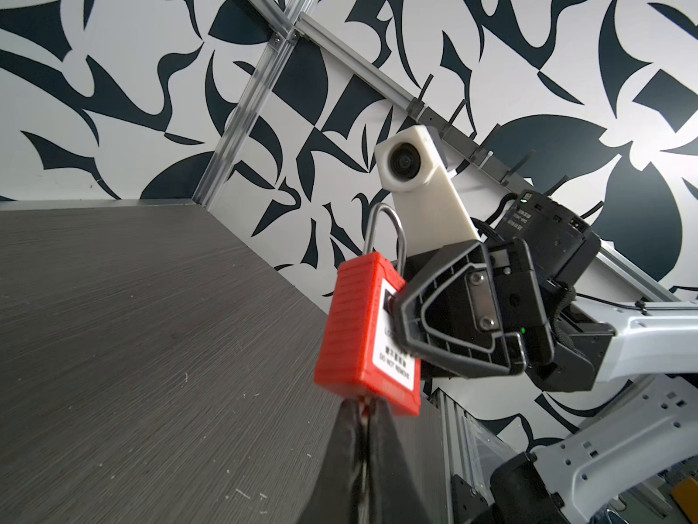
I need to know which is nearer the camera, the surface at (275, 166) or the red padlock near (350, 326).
the red padlock near (350, 326)
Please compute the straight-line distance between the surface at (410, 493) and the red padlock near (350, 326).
around 44 mm
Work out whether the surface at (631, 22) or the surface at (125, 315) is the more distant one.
the surface at (631, 22)
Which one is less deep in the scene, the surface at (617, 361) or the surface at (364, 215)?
the surface at (617, 361)
